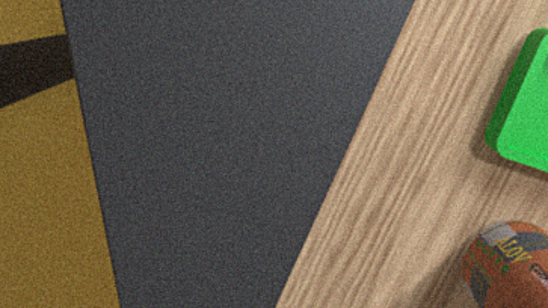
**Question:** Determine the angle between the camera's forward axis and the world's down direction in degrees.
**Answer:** 16

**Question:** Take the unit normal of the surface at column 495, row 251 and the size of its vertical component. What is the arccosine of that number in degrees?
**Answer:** 90

